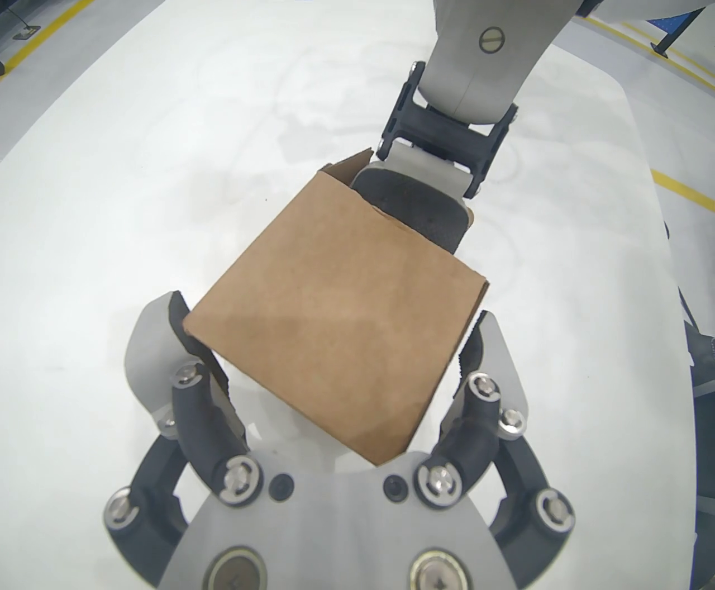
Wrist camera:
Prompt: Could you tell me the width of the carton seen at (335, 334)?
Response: It measures about 83 mm.

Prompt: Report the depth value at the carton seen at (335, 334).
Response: Estimated at 88 mm.

